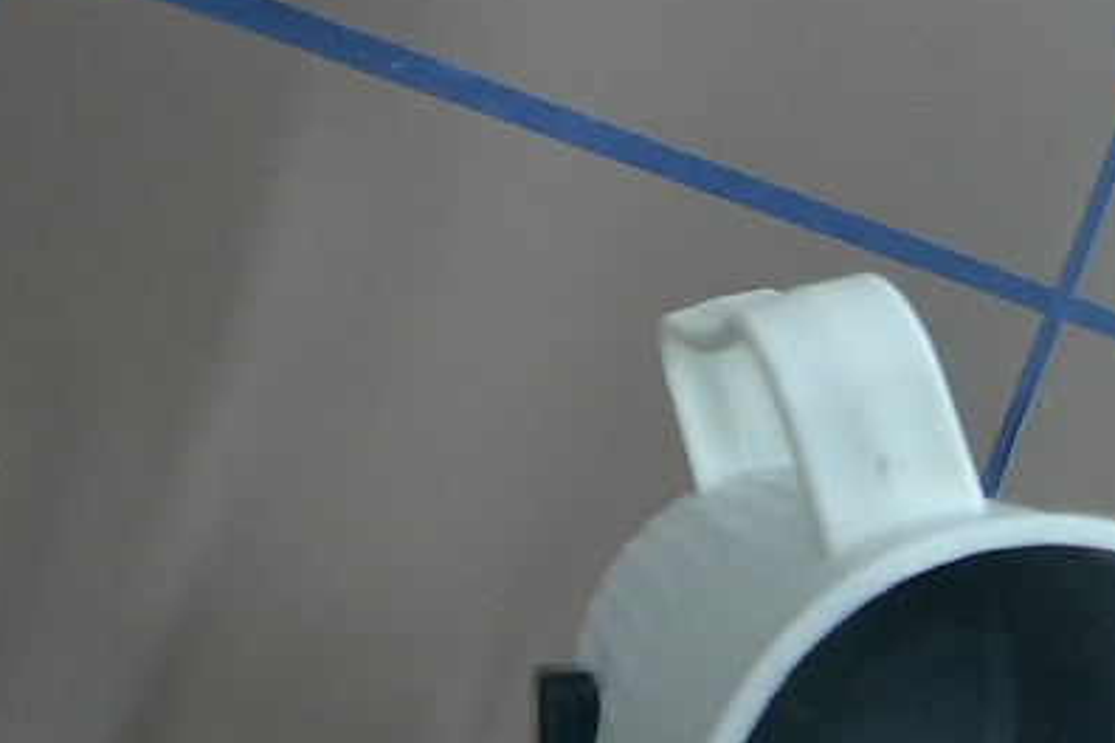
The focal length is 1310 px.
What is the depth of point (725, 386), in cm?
18.7
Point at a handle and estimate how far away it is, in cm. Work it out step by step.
Position in the image: (815, 381)
Opposite edges: (783, 294), (853, 541)
Size in pixels = √((853 - 783)² + (541 - 294)²) = 257 px
True size ≈ 2.9 cm
Depth = focal length × true size / size in pixels = 1310 × 2.9 / 257 = 14.8 cm
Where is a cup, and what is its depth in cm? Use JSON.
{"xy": [848, 654], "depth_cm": 20.6}
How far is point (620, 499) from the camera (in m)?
0.41
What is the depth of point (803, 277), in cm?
42.9
